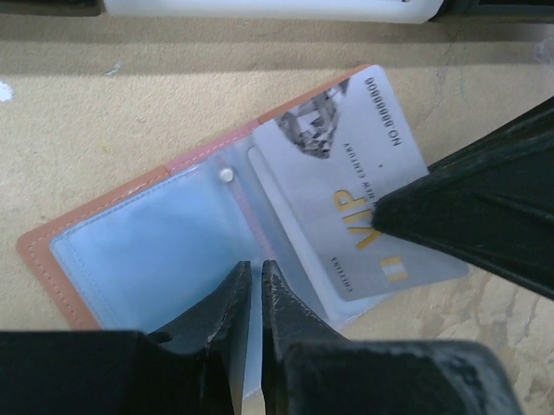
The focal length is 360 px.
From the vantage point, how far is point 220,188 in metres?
0.150

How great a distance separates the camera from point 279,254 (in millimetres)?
160

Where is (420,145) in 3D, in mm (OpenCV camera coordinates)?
(72, -31, 180)

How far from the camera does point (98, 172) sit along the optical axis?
0.444 feet

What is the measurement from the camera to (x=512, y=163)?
105 mm

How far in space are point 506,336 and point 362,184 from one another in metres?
0.152

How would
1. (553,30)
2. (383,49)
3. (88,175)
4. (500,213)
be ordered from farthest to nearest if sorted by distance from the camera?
(553,30) → (383,49) → (88,175) → (500,213)

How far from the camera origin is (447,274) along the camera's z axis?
0.138m

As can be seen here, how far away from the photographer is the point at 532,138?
10.0 cm

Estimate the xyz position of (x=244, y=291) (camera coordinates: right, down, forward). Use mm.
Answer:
(-9, 25, 106)

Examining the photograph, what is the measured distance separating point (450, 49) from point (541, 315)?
16.6cm

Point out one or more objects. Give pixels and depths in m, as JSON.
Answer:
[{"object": "small reddish-brown leather card holder", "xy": [141, 252], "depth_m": 0.142}, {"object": "silver-grey VIP credit card", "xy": [346, 177], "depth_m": 0.135}]

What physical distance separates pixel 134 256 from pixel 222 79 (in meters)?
0.079

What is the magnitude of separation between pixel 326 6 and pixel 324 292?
0.112 metres

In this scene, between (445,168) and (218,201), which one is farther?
(218,201)

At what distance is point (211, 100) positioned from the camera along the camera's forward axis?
146mm

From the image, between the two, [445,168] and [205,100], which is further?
[205,100]

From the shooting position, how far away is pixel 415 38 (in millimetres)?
174
